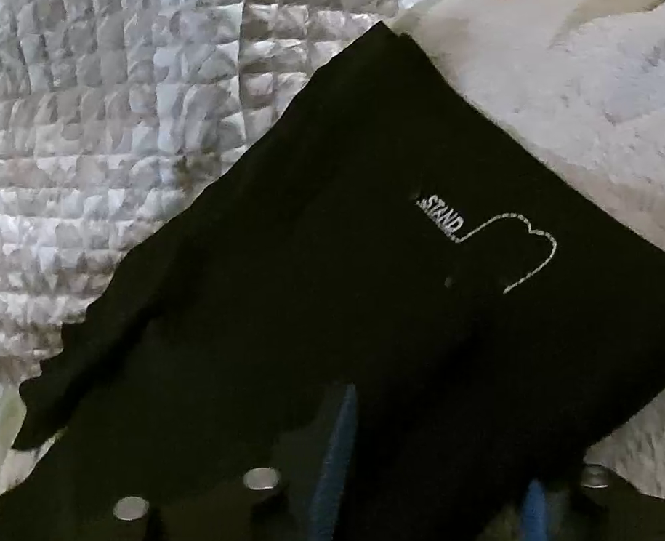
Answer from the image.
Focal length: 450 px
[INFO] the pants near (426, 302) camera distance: 13.4cm.
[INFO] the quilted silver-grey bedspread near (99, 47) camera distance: 35.1cm.
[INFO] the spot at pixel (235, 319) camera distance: 18.8cm.
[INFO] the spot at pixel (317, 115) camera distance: 25.0cm.
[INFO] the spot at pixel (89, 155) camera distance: 41.1cm.
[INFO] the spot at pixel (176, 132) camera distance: 39.5cm.
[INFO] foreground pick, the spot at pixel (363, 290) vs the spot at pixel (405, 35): The spot at pixel (363, 290).
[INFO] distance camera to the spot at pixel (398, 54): 24.2cm.
